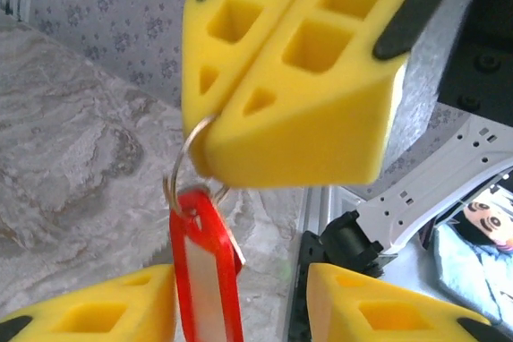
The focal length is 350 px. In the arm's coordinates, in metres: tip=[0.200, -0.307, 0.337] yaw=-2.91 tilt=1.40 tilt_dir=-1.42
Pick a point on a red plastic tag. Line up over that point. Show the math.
Red plastic tag: pixel (207, 288)
Spot straight below the gripper: (242, 283)
Gap right in the image: about -0.011 m
Gap up in the image: about -0.008 m
Image right, in the arm's axes = (cos(yaw), sin(yaw)) = (cos(-2.91), sin(-2.91)) = (-0.973, -0.230)
Image up, in the arm's axes = (-sin(yaw), cos(yaw)) = (0.230, -0.973)
Move = gap right * image right + gap up * image up = -0.011 * (-0.973, -0.230) + (-0.008) * (0.230, -0.973) = (0.009, 0.010) m
Target = tip + move = (0.200, -0.307) + (0.009, 0.010) = (0.209, -0.297) m
Distance to move = sqrt(0.009^2 + 0.010^2) = 0.013 m
Lined up already (within 0.02 m)? 0.013 < 0.02, so yes
